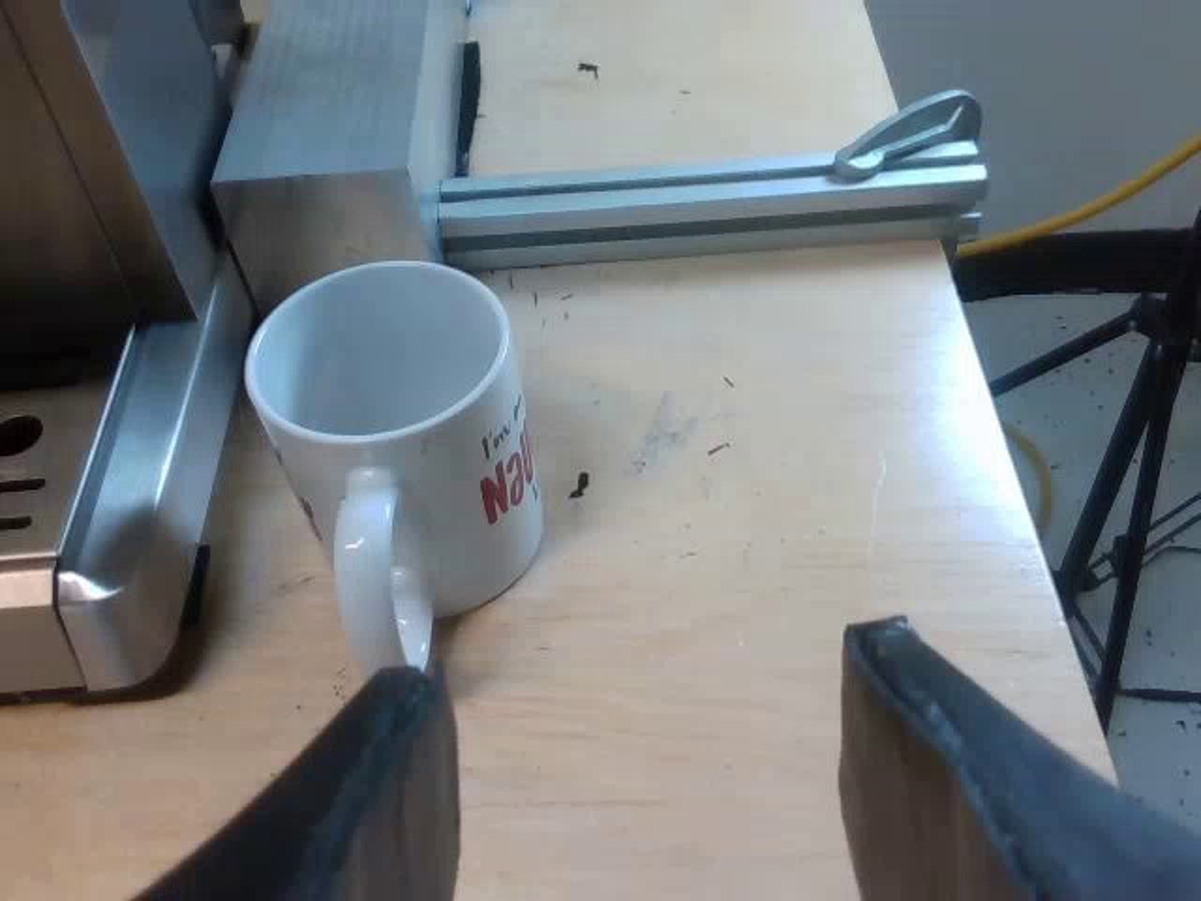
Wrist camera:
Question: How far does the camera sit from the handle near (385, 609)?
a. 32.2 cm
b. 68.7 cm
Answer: a

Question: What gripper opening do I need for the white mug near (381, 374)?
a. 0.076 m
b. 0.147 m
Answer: a

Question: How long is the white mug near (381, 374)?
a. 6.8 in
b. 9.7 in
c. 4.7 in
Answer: c

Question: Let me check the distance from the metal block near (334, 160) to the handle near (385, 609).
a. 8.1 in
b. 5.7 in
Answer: a

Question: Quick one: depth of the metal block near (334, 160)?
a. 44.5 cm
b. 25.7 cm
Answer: a

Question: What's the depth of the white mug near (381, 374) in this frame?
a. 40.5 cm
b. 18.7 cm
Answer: a

